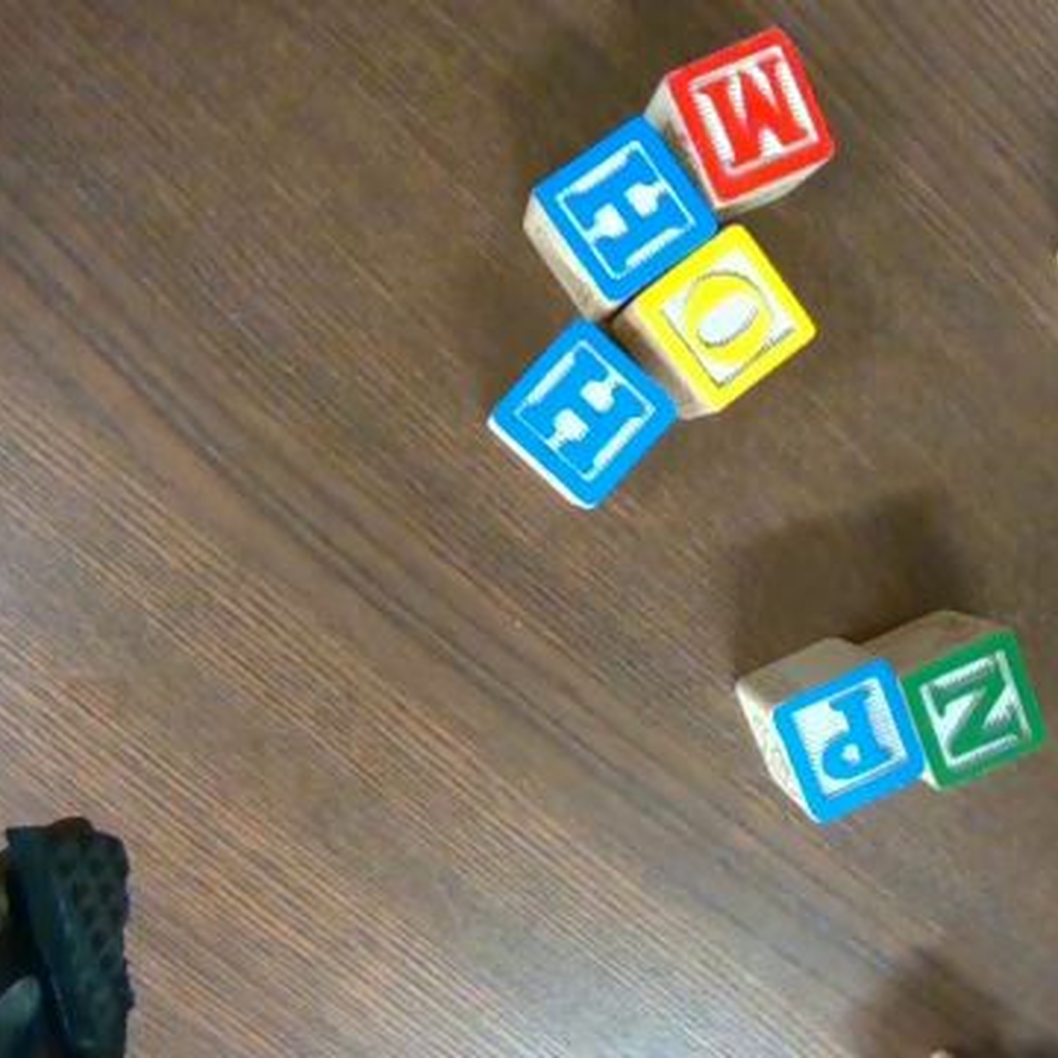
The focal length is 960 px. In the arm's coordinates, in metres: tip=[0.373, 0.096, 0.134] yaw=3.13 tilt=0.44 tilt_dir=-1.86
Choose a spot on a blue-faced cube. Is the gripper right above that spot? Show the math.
Blue-faced cube: at (583, 415)
Where the gripper would land: (517, 650)
Gap right in the picture ≈ 0.012 m
Gap up in the picture ≈ 0.055 m
Picture right, in the arm's axes = (cos(yaw), sin(yaw)) = (cos(3.13), sin(3.13)) = (-1.000, 0.012)
Picture up, in the arm's axes = (-sin(yaw), cos(yaw)) = (-0.012, -1.000)
Move = gap right · picture right + gap up · picture up = 0.012 · (-1.000, 0.012) + 0.055 · (-0.012, -1.000) = (-0.013, -0.055) m
New position = tip + move = (0.373, 0.096) + (-0.013, -0.055) = (0.360, 0.041) m
Distance to move = √((-0.013)² + (-0.055)²) = 0.057 m
Lined up (within 0.02 m)? 0.057 ≥ 0.02, so no
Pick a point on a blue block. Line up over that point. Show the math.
Blue block: at (844, 724)
Where the gripper would land: (517, 650)
Gap right in the picture ≈ 0.072 m
Gap up in the picture ≈ -0.013 m
Picture right, in the arm's axes = (cos(yaw), sin(yaw)) = (cos(3.13), sin(3.13)) = (-1.000, 0.012)
Picture up, in the arm's axes = (-sin(yaw), cos(yaw)) = (-0.012, -1.000)
Move = gap right · picture right + gap up · picture up = 0.072 · (-1.000, 0.012) + (-0.013) · (-0.012, -1.000) = (-0.072, 0.014) m
New position = tip + move = (0.373, 0.096) + (-0.072, 0.014) = (0.301, 0.110) m
Distance to move = √((-0.072)² + 0.014²) = 0.073 m
Lined up before moving (within 0.02 m)? 0.073 ≥ 0.02, so no
